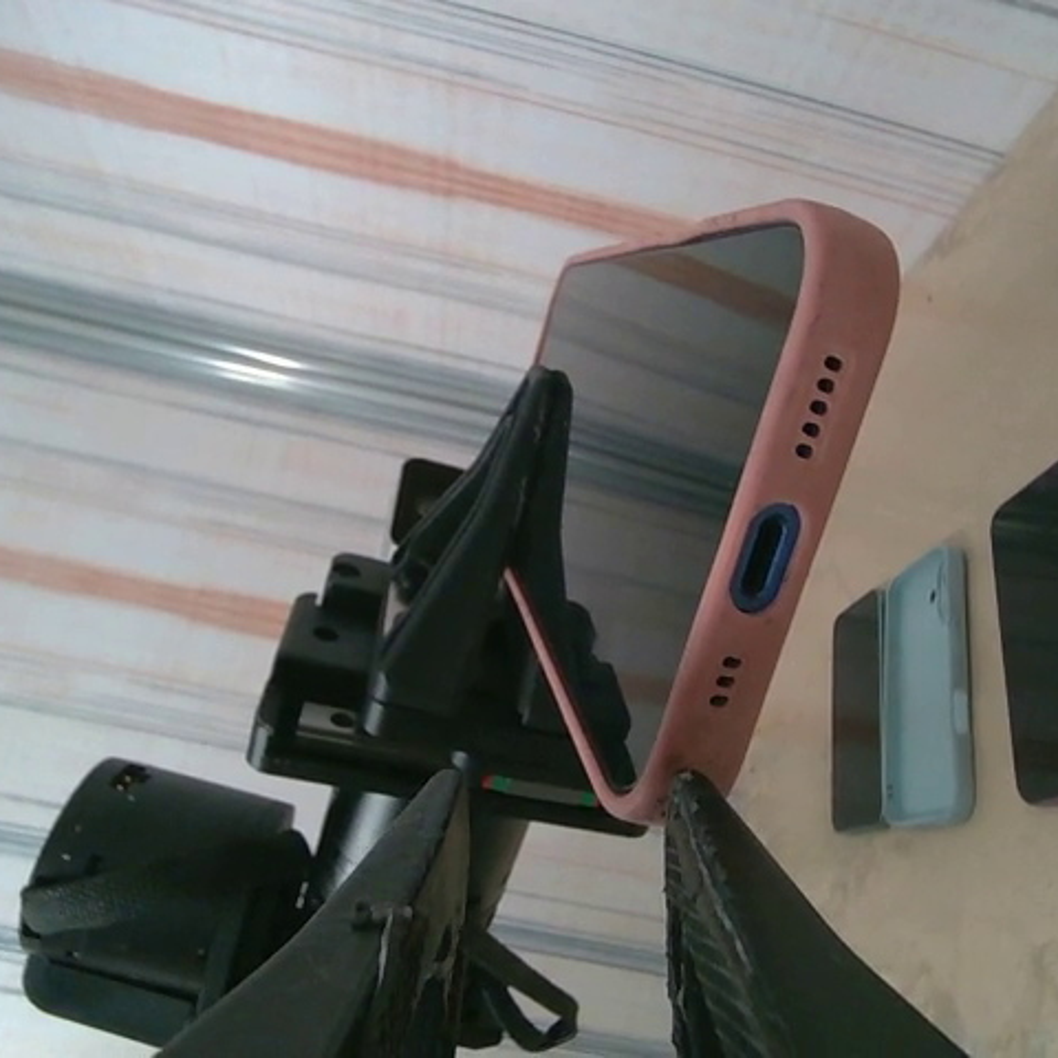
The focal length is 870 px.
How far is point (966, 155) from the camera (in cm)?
53.8
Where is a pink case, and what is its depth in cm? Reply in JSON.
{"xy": [845, 314], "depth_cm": 9.3}
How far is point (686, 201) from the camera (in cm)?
61.7
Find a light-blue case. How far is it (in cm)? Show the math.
Location: (929, 759)
Edge pixels: (927, 556), (927, 825)
Span in pixels = 825 − 556 = 269 px
Actual span ≈ 15.0 cm
Depth = focal length × actual span / span in pixels = 870 × 15.0 / 269 = 48.5 cm
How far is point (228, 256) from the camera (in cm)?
76.9
